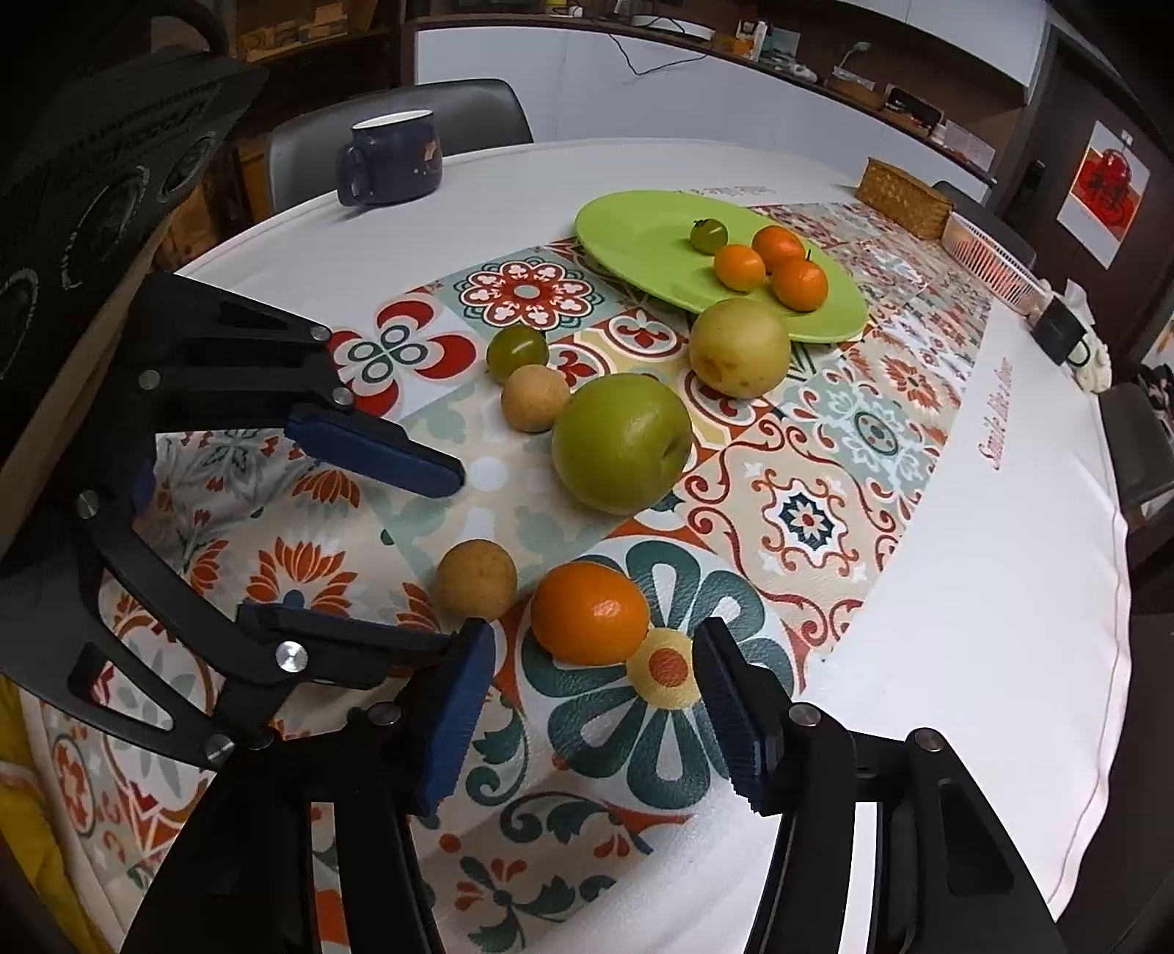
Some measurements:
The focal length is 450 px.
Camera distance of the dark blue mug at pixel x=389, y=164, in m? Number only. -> 0.283
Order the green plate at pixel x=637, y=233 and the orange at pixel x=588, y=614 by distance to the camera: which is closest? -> orange
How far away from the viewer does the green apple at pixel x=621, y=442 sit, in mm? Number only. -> 139
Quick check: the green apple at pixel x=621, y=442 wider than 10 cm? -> no
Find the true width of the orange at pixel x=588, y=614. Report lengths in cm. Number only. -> 3.5
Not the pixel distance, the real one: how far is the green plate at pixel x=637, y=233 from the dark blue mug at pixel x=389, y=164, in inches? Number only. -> 9.2
